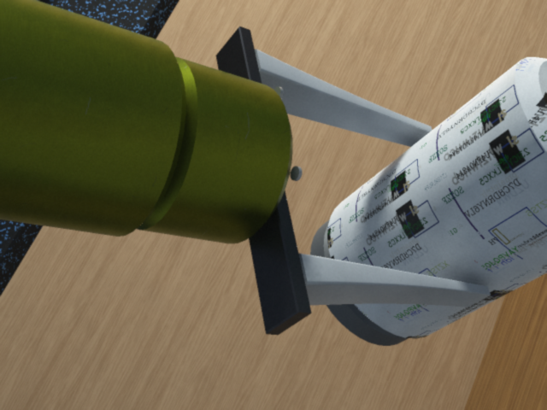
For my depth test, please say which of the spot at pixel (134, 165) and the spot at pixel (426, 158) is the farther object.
spot at pixel (426, 158)
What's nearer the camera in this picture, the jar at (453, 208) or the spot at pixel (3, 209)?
spot at pixel (3, 209)
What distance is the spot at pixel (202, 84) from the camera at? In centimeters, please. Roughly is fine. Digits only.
22
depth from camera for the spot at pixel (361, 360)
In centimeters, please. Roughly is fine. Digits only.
131
